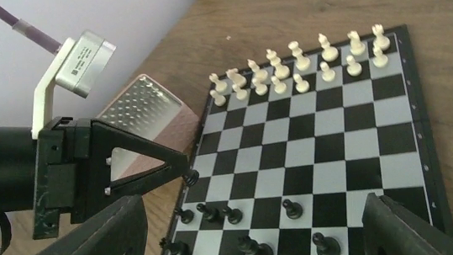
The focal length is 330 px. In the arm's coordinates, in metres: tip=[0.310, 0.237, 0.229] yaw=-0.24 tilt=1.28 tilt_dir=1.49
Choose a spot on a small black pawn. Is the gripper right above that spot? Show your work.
Small black pawn: pixel (328, 247)
Where the gripper would land: below the picture
Error right in the picture ≈ -0.031 m
Error up in the picture ≈ 0.063 m
Picture right, in the arm's axes = (cos(yaw), sin(yaw)) = (cos(-0.24), sin(-0.24)) = (0.971, -0.238)
Picture up, in the arm's axes = (-sin(yaw), cos(yaw)) = (0.238, 0.971)
Move = error right × picture right + error up × picture up = -0.031 × (0.971, -0.238) + 0.063 × (0.238, 0.971) = (-0.015, 0.069) m
New position = tip + move = (0.310, 0.237) + (-0.015, 0.069) = (0.295, 0.306) m
Length of the move = √((-0.015)² + 0.069²) = 0.071 m
Lined up (within 0.02 m)? 0.071 ≥ 0.02, so no
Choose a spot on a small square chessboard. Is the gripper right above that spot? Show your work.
Small square chessboard: pixel (322, 147)
Where the gripper would land: below the picture
Error right in the picture ≈ -0.022 m
Error up in the picture ≈ 0.162 m
Picture right, in the arm's axes = (cos(yaw), sin(yaw)) = (cos(-0.24), sin(-0.24)) = (0.971, -0.238)
Picture up, in the arm's axes = (-sin(yaw), cos(yaw)) = (0.238, 0.971)
Move = error right × picture right + error up × picture up = -0.022 × (0.971, -0.238) + 0.162 × (0.238, 0.971) = (0.017, 0.163) m
New position = tip + move = (0.310, 0.237) + (0.017, 0.163) = (0.327, 0.400) m
Length of the move = √(0.017² + 0.163²) = 0.164 m
Lined up (within 0.02 m)? 0.164 ≥ 0.02, so no
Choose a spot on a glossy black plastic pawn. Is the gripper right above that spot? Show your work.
Glossy black plastic pawn: pixel (234, 215)
Where the gripper would land: below the picture
Error right in the picture ≈ -0.121 m
Error up in the picture ≈ 0.111 m
Picture right, in the arm's axes = (cos(yaw), sin(yaw)) = (cos(-0.24), sin(-0.24)) = (0.971, -0.238)
Picture up, in the arm's axes = (-sin(yaw), cos(yaw)) = (0.238, 0.971)
Move = error right × picture right + error up × picture up = -0.121 × (0.971, -0.238) + 0.111 × (0.238, 0.971) = (-0.091, 0.137) m
New position = tip + move = (0.310, 0.237) + (-0.091, 0.137) = (0.219, 0.374) m
Length of the move = √((-0.091)² + 0.137²) = 0.164 m
Lined up (within 0.02 m)? 0.164 ≥ 0.02, so no
